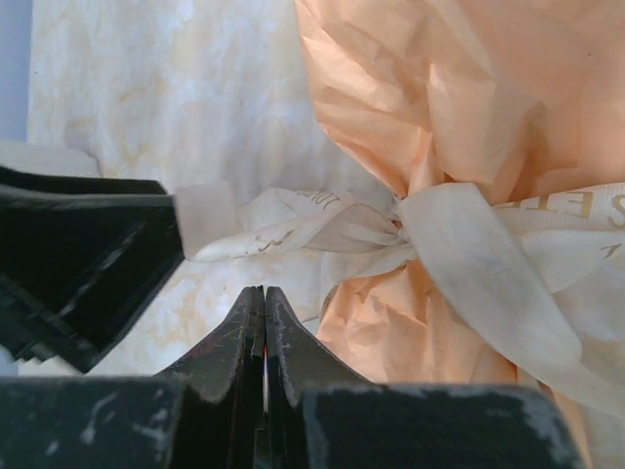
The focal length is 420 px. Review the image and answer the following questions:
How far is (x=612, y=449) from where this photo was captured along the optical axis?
16.1 cm

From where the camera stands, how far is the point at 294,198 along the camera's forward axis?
0.777 feet

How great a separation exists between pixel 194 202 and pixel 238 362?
110 mm

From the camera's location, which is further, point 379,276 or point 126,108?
point 126,108

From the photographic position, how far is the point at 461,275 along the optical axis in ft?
0.445

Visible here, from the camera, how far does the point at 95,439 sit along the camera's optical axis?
0.029 metres

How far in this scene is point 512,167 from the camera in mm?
138

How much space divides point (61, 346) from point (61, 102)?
0.407m

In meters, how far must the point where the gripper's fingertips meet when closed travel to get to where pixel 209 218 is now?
0.051

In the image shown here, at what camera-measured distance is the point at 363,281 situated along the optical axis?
178 millimetres

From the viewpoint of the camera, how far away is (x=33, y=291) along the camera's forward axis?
136mm

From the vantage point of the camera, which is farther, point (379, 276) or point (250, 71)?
point (250, 71)

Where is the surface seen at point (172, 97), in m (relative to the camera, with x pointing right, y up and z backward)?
(-0.110, 0.108, -0.323)

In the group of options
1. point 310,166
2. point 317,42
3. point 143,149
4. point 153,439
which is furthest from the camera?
point 143,149

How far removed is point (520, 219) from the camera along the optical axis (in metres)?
0.132

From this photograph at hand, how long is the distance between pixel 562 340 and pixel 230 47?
25.7 centimetres

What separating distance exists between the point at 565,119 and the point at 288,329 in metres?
0.102

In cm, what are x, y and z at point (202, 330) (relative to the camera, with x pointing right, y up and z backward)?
(-8.0, -6.9, -29.9)

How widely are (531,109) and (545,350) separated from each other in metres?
0.068

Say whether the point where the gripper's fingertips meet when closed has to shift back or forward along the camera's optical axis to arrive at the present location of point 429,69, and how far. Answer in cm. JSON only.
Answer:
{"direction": "back", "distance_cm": 2.3}

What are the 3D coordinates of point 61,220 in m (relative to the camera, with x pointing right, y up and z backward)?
(-0.090, 0.005, -0.143)

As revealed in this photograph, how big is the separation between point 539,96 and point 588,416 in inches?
4.85

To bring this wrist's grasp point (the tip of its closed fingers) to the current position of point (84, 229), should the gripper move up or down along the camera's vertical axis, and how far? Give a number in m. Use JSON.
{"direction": "up", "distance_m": 0.024}

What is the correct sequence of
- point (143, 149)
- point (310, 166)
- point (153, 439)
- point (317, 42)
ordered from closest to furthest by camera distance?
point (153, 439)
point (317, 42)
point (310, 166)
point (143, 149)

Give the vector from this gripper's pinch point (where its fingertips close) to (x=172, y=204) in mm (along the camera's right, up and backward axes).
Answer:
(-41, 34, -24)

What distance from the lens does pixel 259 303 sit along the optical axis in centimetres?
12.3

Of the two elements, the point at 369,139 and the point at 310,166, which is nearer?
the point at 369,139
